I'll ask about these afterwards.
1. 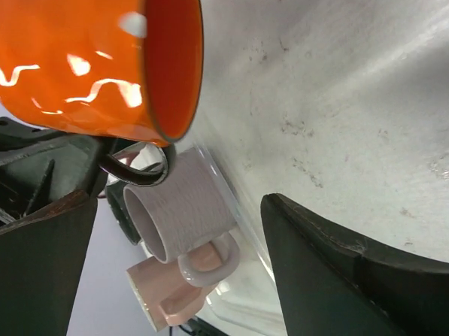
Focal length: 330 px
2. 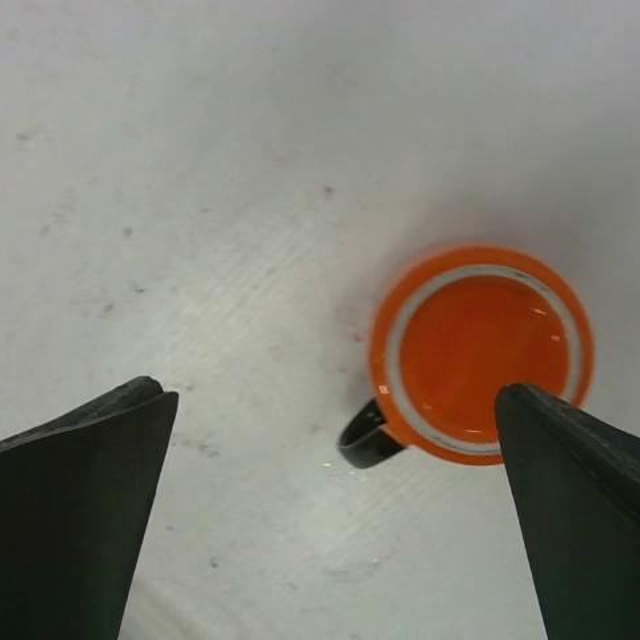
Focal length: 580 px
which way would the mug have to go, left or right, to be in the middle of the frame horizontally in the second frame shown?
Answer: left
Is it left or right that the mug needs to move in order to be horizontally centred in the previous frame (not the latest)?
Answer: right
